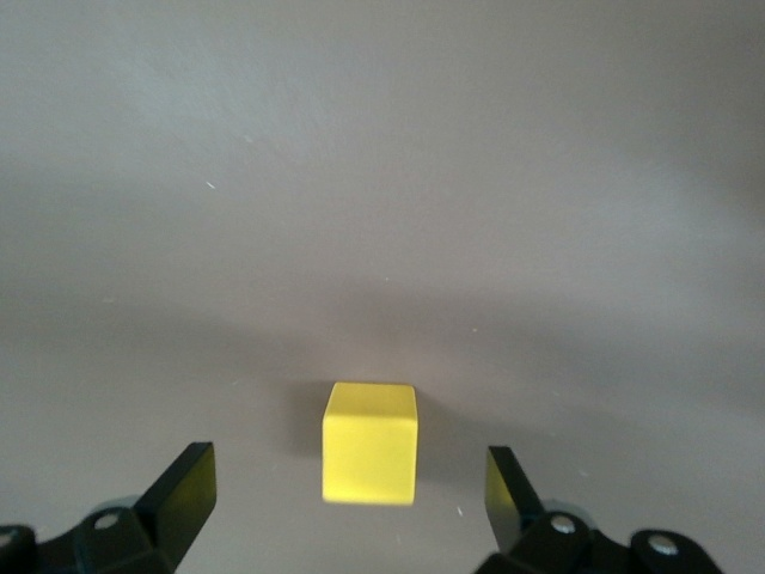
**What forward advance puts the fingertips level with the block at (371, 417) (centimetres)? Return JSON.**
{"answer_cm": 6.4}

